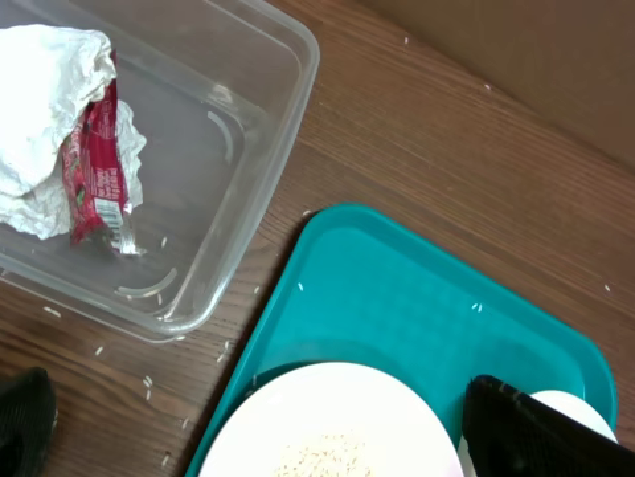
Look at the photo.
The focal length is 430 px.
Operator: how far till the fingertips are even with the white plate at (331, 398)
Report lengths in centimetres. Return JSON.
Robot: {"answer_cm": 14.1}
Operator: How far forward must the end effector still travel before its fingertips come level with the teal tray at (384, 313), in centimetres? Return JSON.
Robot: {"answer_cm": 19.9}
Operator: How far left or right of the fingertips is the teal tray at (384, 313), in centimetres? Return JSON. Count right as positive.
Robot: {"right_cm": 9.4}
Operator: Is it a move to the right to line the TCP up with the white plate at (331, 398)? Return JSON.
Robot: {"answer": true}
